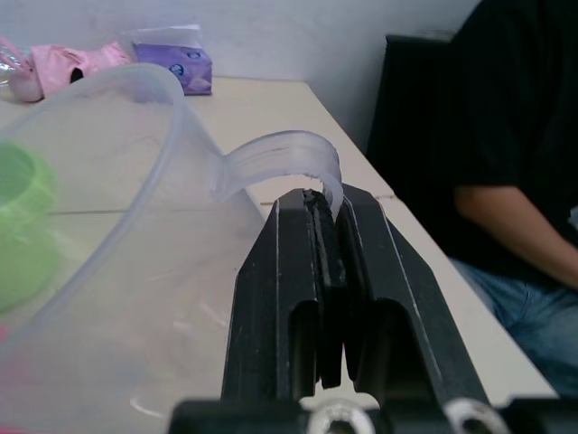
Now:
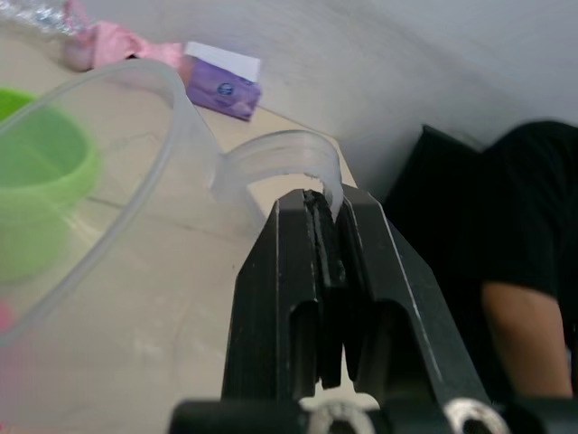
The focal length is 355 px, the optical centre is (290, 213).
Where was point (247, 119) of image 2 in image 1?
[209, 93]
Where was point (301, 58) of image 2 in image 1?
[240, 11]
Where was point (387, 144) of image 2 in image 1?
[357, 69]
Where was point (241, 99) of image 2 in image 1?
[195, 75]
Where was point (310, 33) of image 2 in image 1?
out of view
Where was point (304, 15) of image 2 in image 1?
out of view
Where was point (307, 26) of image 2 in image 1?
out of view
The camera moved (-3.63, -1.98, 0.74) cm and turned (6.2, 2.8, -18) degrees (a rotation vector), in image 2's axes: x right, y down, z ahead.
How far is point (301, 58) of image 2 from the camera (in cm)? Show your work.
Match in image 1: (240, 11)
Lens distortion: small
Without the rotation = (240, 11) rotated by (-6.2, -2.8, 18) degrees = (282, 50)
Shift in x = 282 - 301 = -19 px
Pixels from centre = 282 - 290 = -8 px
Depth = (focal length × move right - pixels from centre × move ahead) / shift = (355 × (-3.63) - (-8) × 0.74) / (-19) = (-1288.65 - (-5.92)) / (-19) = -1282.73 / (-19) = 67.5 cm
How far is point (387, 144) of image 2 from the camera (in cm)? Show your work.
Match in image 1: (357, 69)
Lens distortion: small
Without the rotation = (357, 69) rotated by (-6.2, -2.8, 18) degrees = (371, 136)
Shift in x = 371 - 387 = -16 px
Pixels from centre = 371 - 290 = 81 px
Depth = (focal length × move right - pixels from centre × move ahead) / shift = (355 × (-3.63) - 81 × 0.74) / (-16) = (-1288.65 - 59.94) / (-16) = -1348.59 / (-16) = 84.3 cm
